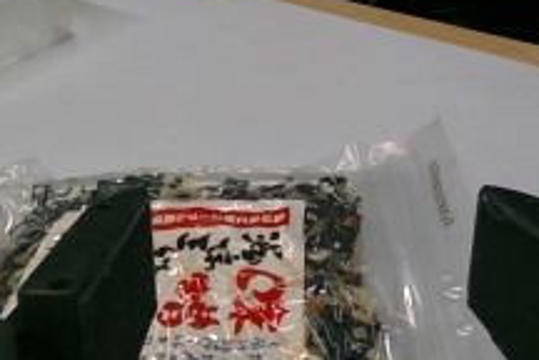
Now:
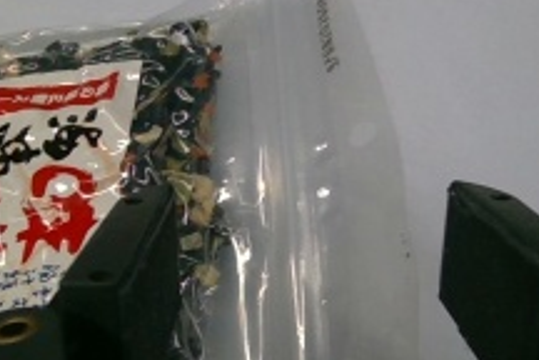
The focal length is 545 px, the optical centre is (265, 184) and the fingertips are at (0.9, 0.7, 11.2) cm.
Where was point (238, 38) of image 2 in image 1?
[369, 193]
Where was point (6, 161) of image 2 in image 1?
[212, 261]
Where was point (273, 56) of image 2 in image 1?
[399, 209]
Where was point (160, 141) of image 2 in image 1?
[328, 260]
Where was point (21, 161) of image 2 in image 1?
[224, 262]
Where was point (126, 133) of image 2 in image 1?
[301, 251]
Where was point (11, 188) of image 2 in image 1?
[218, 281]
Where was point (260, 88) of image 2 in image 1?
[395, 232]
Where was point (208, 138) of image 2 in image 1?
[360, 263]
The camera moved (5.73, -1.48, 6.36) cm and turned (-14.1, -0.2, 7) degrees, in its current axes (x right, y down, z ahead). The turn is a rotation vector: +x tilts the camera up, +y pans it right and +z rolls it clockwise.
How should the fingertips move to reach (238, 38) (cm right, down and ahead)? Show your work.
In image 1: (369, 193)
Lens distortion: small
With the camera's turn undone = (369, 193) rotated by (14.1, 0.2, -7) degrees = (366, 43)
Shift in x = 366 − 238 = 128 px
Pixels from centre = 366 − 265 = 101 px
Depth = (focal length × move right − pixels from centre × move ahead) / shift = (545 × 5.73 − 101 × 6.36) / 128 = (3122.85 − 642.36) / 128 = 2480.49 / 128 = 19.4 cm
Right of the camera = (x − centre x) × depth / focal length = (238 − 265) × 19.4 / 545 = -1.0 cm
Down from the camera = (y − centre y) × depth / focal length = (38 − 184) × 19.4 / 545 = -5.2 cm
From the fingertips = (right, down, depth) − fingertips = (-1.0, -5.2, 19.4) − (0.9, 0.7, 11.2) = (-1.9, -5.9, 8.2) cm
Between the fingers? no
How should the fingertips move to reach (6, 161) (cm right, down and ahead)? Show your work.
In image 1: (212, 261)
Lens distortion: small
With the camera's turn undone = (212, 261) rotated by (14.1, 0.2, -7) degrees = (216, 132)
Shift in x = 216 − 6 = 210 px
Pixels from centre = 216 − 265 = -49 px
Depth = (focal length × move right − pixels from centre × move ahead) / shift = (545 × 5.73 − (-49) × 6.36) / 210 = (3122.85 − (-311.64)) / 210 = 3434.49 / 210 = 16.4 cm
Right of the camera = (x − centre x) × depth / focal length = (6 − 265) × 16.4 / 545 = -7.8 cm
Down from the camera = (y − centre y) × depth / focal length = (161 − 184) × 16.4 / 545 = -0.7 cm
From the fingertips = (right, down, depth) − fingertips = (-7.8, -0.7, 16.4) − (0.9, 0.7, 11.2) = (-8.7, -1.4, 5.2) cm
Between the fingers? no
